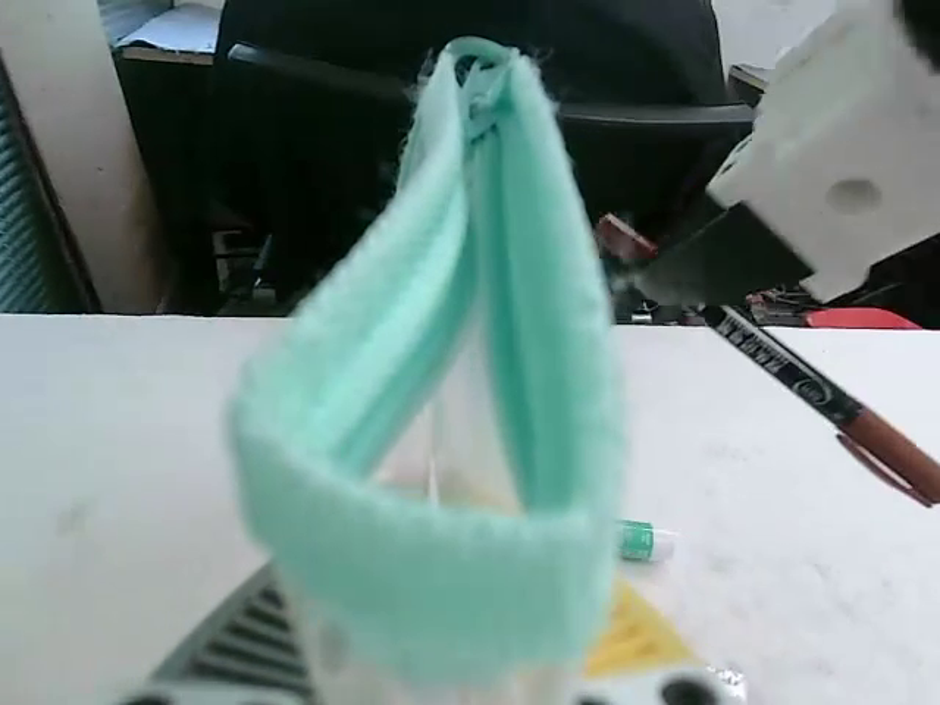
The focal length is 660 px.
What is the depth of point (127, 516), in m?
0.362
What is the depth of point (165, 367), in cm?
47.6
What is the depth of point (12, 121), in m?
1.034
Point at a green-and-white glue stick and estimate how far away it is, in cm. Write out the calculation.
Position in the image: (648, 544)
Endpoints: (644, 561), (648, 523)
Size in the image = √((648 − 644)² + (561 − 523)²) = 38 px
Real size ≈ 2.0 cm
Depth = focal length × real size / size in the image = 660 × 2.0 / 38 = 34.7 cm
